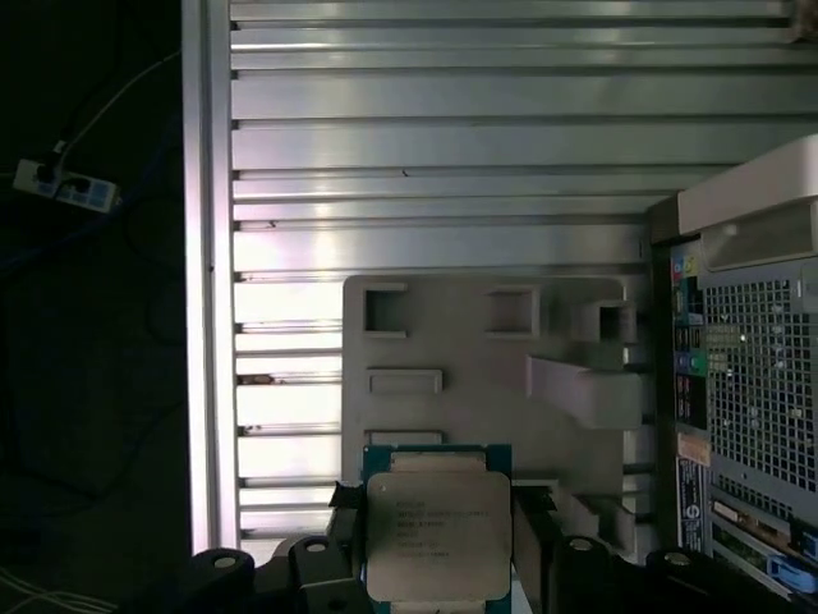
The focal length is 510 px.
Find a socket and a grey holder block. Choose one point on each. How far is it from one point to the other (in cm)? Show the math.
Socket: at (100, 197), depth ≈ 117.2 cm
Grey holder block: at (603, 399), depth ≈ 25.1 cm
Difference in the image plane ≈ 87.3 cm
Depth difference = 117.2 - 25.1 = 92.1 cm
Total distance = √(difference in the image plane² + depth difference²) = √(87.3² + 92.1²) = 126.9 cm
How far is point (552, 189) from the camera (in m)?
0.40
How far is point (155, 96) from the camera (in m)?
1.19
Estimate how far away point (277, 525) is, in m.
0.39
